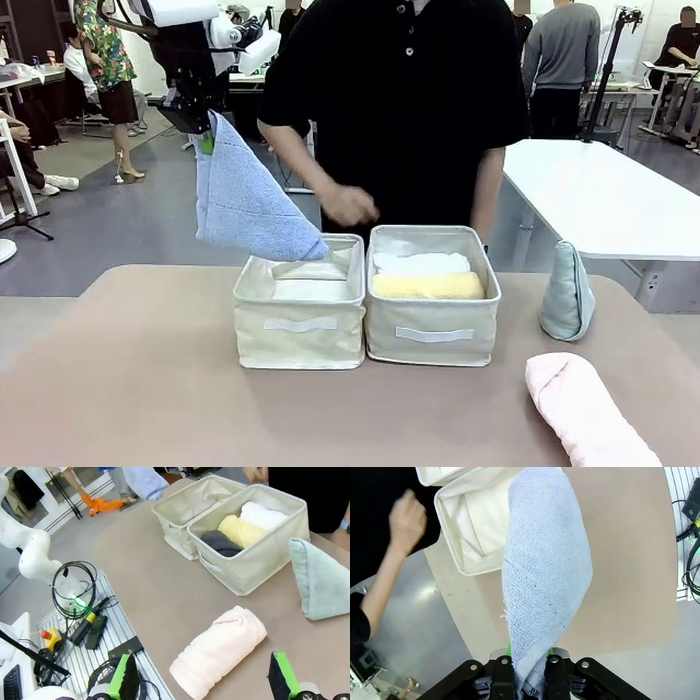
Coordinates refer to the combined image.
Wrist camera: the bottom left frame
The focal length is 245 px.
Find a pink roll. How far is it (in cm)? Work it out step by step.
Position in the image: (219, 650)
Edges: (180, 686), (254, 615)
Span in pixels = √((254 − 180)² + (686 − 615)²) = 103 px
True span ≈ 21.5 cm
Distance from the camera = focal length × true span ÷ span in pixels = 245 × 21.5 ÷ 103 = 51.1 cm
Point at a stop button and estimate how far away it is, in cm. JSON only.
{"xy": [52, 639], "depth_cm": 88.7}
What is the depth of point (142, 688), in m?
0.704
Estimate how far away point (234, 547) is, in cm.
65.4
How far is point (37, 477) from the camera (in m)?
3.122
